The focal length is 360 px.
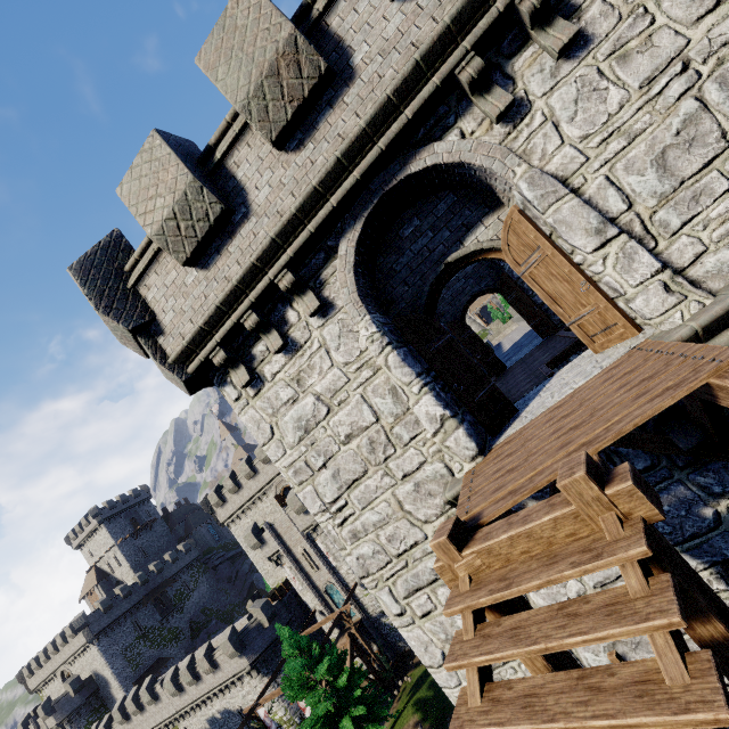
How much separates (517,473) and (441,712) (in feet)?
95.7

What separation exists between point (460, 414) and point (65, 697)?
74917 mm

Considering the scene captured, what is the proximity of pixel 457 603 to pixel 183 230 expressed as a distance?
6560 mm

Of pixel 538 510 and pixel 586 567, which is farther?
pixel 538 510

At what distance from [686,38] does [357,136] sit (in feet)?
13.7

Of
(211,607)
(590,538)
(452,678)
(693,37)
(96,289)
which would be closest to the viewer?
(590,538)

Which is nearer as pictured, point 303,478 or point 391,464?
point 391,464

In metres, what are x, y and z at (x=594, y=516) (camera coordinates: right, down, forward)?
(1.69, 1.12, 2.69)

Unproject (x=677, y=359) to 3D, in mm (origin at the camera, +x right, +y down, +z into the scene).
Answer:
(3118, -51, 3635)

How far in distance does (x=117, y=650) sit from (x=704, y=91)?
7621cm

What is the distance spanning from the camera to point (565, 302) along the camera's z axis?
5.90 metres

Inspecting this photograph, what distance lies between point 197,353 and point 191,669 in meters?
43.1

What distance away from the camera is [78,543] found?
68750mm

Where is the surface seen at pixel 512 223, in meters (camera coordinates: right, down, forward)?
(2.36, -2.25, 5.83)

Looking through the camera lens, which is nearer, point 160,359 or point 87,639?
point 160,359

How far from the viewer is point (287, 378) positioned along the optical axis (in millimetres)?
6789

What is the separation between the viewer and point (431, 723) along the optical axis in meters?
23.4

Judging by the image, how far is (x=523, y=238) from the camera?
5.82 metres

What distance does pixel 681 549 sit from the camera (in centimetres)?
495

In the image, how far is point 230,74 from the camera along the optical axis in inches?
214

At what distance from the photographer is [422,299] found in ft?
22.2

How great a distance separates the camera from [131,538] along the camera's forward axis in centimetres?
6844

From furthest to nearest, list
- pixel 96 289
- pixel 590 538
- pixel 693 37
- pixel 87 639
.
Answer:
pixel 87 639
pixel 96 289
pixel 693 37
pixel 590 538
